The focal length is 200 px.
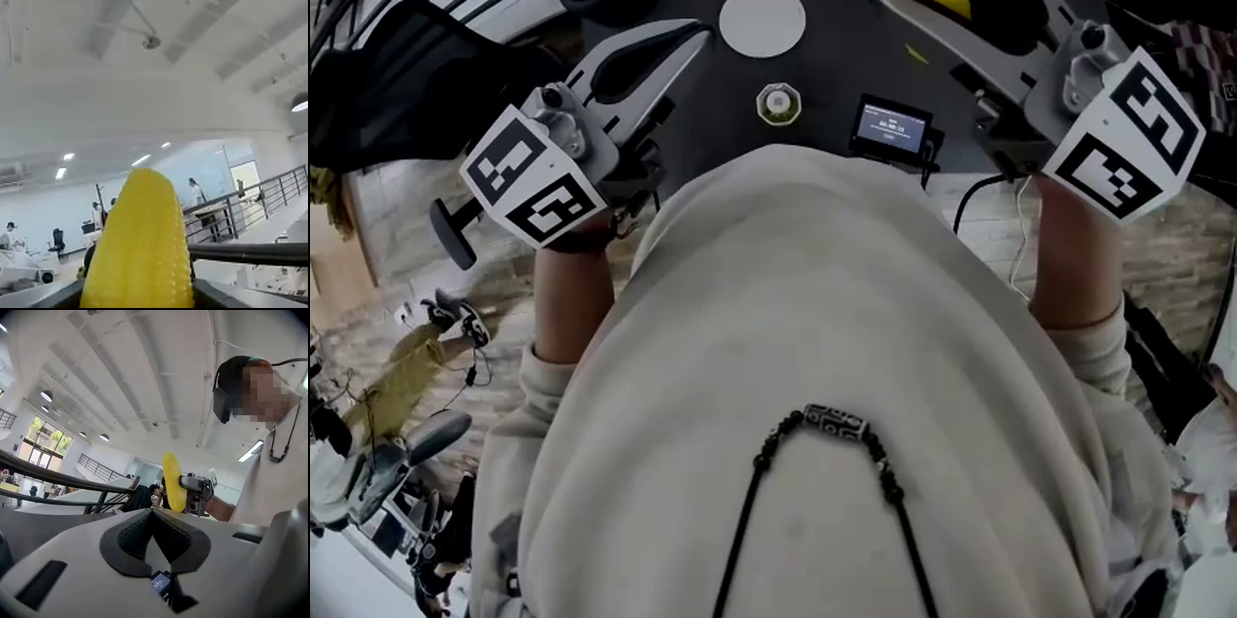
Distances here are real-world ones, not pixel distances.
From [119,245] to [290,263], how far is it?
2.338ft

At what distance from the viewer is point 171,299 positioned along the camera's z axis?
69 millimetres

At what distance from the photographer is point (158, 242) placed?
87mm

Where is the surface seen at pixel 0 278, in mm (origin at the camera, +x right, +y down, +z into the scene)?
(-187, 145, 182)

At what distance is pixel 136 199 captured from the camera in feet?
0.325

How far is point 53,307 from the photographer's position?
0.057 metres

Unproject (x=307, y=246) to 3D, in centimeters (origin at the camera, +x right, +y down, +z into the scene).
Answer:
(48.9, 27.1, 52.3)

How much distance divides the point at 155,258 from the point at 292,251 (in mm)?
694

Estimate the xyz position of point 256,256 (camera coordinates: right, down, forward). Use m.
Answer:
(0.374, 0.355, 0.643)

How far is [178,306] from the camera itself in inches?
2.69

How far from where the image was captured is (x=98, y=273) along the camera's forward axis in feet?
0.250

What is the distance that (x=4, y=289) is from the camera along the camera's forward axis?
0.182 metres

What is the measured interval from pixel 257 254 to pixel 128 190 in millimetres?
741

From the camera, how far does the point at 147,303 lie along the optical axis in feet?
0.215

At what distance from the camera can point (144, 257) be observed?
0.080 m
